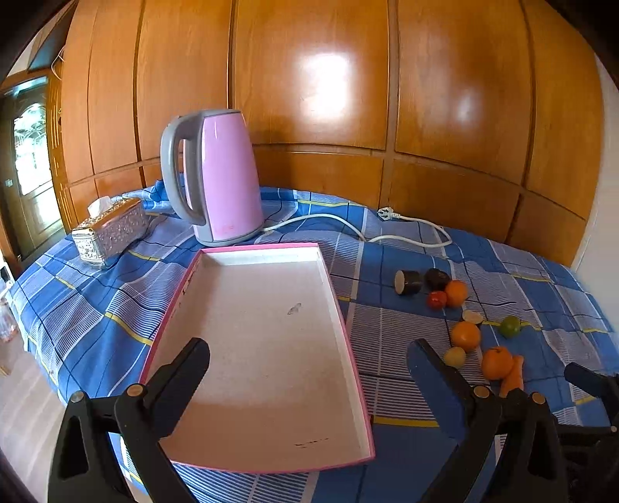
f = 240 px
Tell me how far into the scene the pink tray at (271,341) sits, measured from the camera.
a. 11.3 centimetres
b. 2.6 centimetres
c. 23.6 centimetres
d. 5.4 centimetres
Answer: c.
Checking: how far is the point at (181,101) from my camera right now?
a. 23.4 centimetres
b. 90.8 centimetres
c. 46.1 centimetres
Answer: c.
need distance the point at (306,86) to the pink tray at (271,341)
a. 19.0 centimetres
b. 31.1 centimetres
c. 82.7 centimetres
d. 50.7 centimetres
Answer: d.
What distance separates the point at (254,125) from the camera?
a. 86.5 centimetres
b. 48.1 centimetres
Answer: b.
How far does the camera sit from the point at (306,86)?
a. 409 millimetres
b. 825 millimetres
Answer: a.
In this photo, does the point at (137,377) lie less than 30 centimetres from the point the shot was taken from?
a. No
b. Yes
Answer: b.
